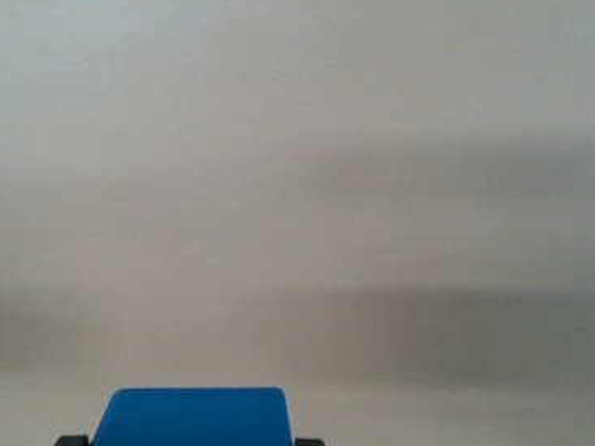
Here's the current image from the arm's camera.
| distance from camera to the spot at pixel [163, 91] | 34.6cm. |
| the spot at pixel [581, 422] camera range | 38.3cm. |
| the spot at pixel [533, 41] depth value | 33.5cm. |
